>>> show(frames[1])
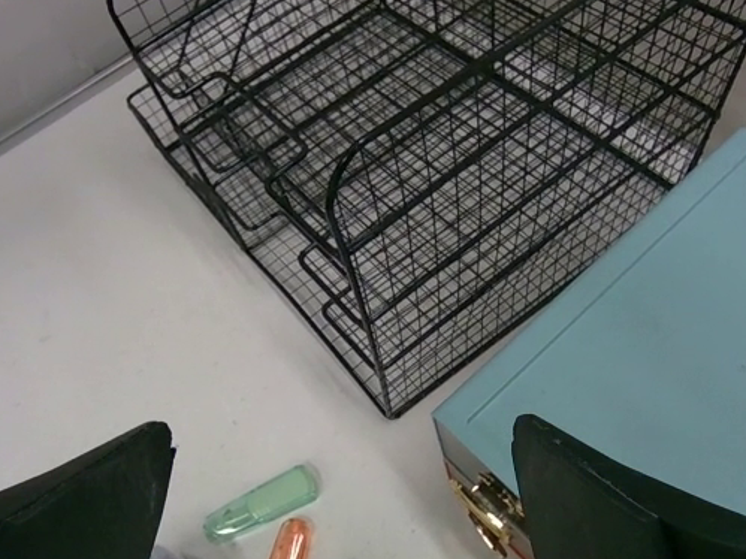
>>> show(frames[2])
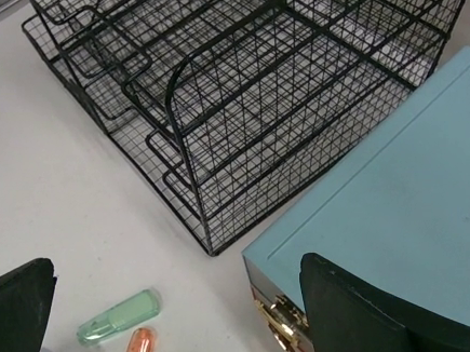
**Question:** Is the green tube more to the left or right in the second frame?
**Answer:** left

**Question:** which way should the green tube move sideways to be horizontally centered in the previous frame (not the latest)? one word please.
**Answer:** right

